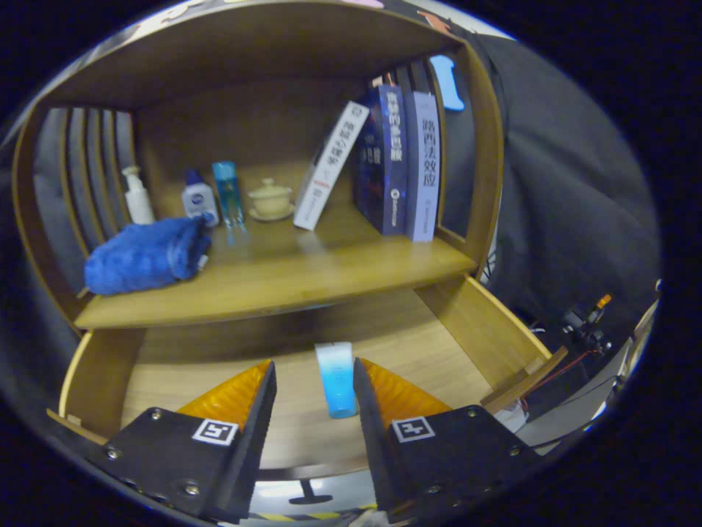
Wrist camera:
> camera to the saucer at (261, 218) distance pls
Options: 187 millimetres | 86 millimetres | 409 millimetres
409 millimetres
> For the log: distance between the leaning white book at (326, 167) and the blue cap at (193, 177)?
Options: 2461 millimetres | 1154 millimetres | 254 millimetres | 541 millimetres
254 millimetres
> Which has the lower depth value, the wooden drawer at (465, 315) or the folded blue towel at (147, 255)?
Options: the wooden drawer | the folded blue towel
the folded blue towel
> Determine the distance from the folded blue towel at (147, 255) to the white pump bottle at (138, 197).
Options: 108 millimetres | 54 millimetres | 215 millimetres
215 millimetres
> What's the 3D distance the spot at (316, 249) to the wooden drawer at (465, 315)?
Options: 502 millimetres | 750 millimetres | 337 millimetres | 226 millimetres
226 millimetres
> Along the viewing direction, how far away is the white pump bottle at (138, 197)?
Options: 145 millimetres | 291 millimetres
291 millimetres
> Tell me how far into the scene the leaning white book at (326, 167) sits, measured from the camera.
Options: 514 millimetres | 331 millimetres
331 millimetres
